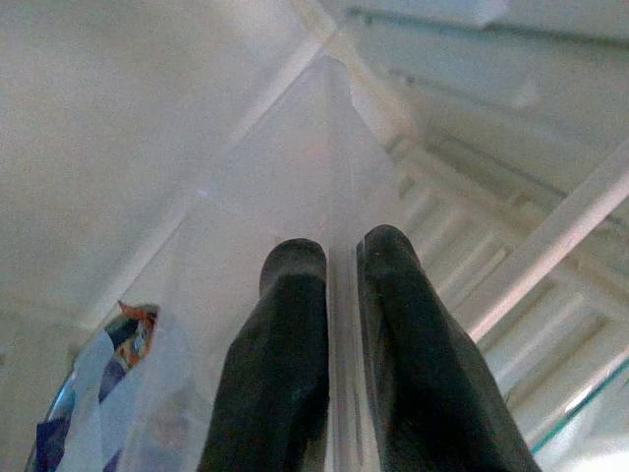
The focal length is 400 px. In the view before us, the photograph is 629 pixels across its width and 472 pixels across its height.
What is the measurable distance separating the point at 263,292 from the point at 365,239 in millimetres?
30

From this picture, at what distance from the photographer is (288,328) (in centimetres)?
6.6

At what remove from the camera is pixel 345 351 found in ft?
0.25

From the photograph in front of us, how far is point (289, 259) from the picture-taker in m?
0.09

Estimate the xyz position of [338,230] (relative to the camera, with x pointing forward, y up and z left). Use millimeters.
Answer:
(104, 0, -6)

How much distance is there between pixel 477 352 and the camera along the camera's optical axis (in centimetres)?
6.9

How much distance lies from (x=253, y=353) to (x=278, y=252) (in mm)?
39

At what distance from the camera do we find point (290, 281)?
78 mm

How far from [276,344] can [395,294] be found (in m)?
0.02

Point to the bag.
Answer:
(296, 167)

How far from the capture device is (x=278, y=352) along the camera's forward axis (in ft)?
0.20

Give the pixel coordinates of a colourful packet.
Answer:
(129, 329)

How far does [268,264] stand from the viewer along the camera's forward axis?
97 mm

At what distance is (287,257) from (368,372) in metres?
0.03

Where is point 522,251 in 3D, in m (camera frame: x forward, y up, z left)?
(0.118, -0.006, -0.062)

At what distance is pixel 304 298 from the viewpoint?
0.236ft
